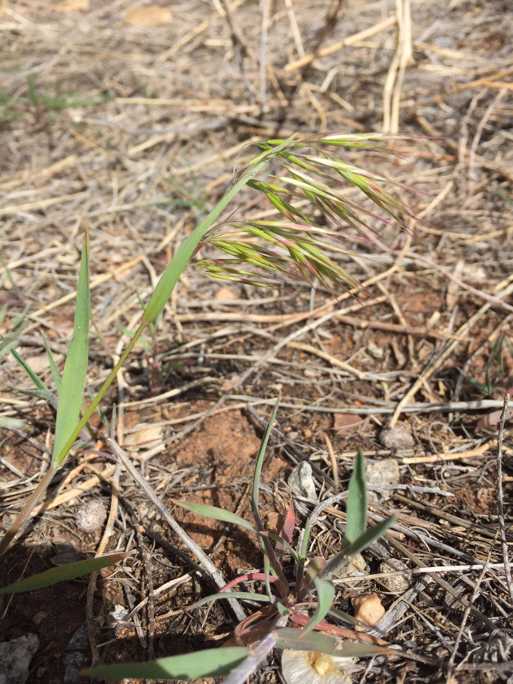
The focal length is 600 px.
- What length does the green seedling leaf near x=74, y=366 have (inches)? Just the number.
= 2.4
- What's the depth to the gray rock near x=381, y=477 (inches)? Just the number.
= 6.9
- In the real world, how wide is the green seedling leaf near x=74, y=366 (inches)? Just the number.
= 0.2
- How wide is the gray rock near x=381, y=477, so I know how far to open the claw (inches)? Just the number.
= 0.4
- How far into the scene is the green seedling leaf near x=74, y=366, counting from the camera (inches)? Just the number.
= 6.0
